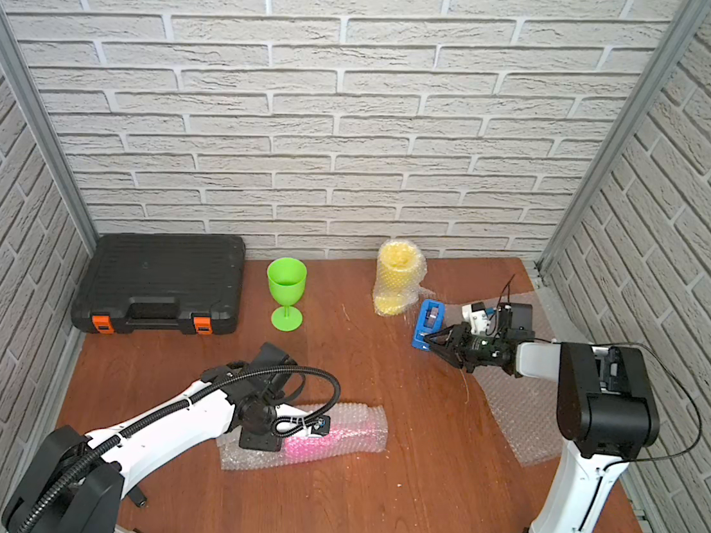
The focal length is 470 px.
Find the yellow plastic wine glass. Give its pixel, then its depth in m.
(398, 260), 1.053 m
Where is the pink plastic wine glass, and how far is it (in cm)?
(340, 438), 82.8 cm
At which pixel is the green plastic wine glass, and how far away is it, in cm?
(286, 277), 103.3 cm
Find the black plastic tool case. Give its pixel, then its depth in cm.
(140, 281), 110.5 cm
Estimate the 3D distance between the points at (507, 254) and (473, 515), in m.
0.709
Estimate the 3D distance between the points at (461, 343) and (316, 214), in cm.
47.3
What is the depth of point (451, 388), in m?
0.999
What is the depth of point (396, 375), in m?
1.016
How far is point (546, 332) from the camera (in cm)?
108.9
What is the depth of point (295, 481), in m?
0.874
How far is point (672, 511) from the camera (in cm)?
85.0
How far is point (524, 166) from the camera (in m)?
1.052
